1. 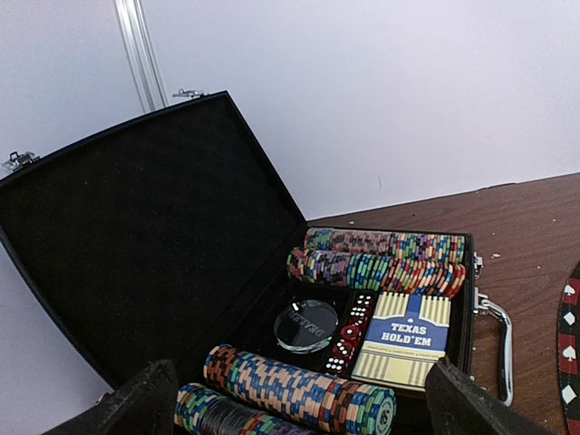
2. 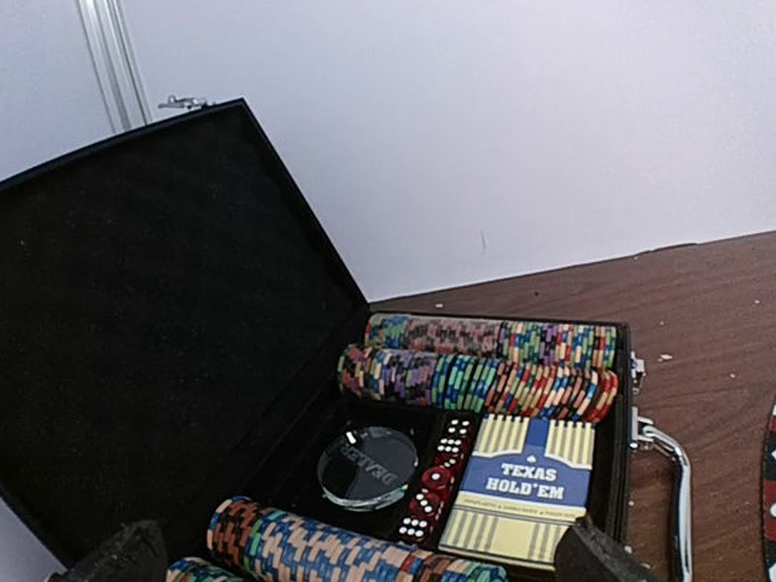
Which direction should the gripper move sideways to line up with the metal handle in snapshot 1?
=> right
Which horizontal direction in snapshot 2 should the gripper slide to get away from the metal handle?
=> left
